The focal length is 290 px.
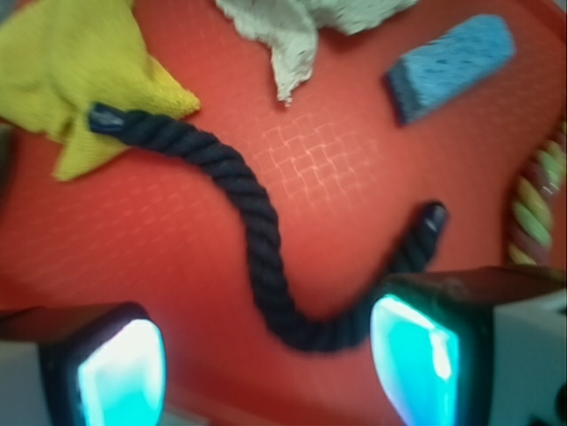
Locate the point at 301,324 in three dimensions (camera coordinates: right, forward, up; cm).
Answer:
(1.4, 13.3, -4.9)

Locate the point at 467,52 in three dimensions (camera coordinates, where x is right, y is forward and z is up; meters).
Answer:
(0.093, 0.128, 0.077)

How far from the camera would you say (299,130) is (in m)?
0.14

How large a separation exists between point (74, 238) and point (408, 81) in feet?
0.58

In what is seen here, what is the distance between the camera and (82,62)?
116mm

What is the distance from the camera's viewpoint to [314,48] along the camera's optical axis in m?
0.13

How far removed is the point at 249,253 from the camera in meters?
0.13

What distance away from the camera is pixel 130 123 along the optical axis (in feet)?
0.39

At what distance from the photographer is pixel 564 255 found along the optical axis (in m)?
0.14

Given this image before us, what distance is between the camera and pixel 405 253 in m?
0.14

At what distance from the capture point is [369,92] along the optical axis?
14.1 cm

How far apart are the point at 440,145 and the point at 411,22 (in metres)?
0.07

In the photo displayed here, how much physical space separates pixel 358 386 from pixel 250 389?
53mm

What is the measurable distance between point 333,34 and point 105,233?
0.15 metres
